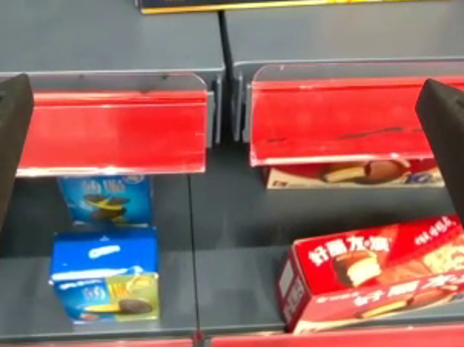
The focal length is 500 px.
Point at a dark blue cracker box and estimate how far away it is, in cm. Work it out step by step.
Pixel: (105, 261)
Opposite edges: (51, 279), (157, 273)
Size in pixels = sqrt((157 - 51)^2 + (279 - 273)^2) = 106 px
Physical size ≈ 9.4 cm
Distance = focal length * physical size / size in pixels = 500 * 9.4 / 106 = 44.3 cm
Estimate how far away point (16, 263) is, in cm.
55.9
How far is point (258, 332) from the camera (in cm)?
52.7
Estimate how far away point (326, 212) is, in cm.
60.3
